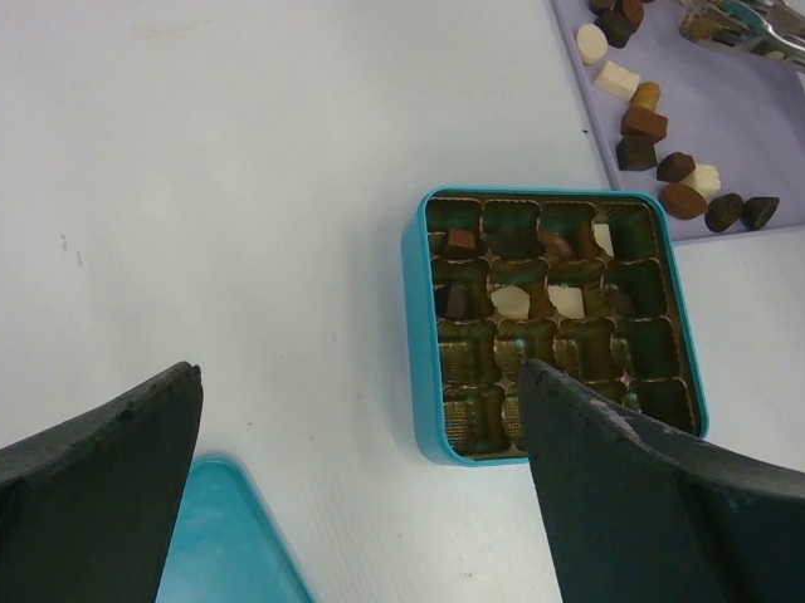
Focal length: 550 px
Looking down from my wrist, is the chocolate at column 681, row 200 off to my left? Return a boolean. -> false
How much distance separates the camera from the chocolate at column 681, row 200? -> 44 centimeters
